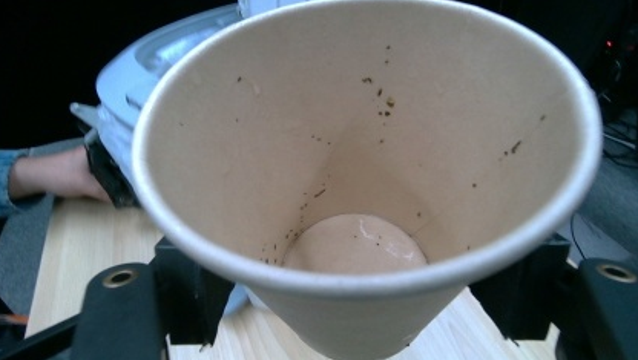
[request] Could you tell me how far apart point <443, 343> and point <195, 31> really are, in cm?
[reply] ~38.3 centimetres
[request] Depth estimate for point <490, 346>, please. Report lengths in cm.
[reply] ~33.4 centimetres
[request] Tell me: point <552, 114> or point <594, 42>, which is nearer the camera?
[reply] point <552, 114>
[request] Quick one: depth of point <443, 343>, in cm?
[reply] ~33.6 centimetres
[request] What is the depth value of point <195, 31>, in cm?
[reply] ~29.5 centimetres
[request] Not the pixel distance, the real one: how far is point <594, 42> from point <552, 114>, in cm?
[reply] ~162.8 centimetres
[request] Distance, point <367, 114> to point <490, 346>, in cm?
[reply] ~35.0 centimetres
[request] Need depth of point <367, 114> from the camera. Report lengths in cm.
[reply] ~8.2 centimetres
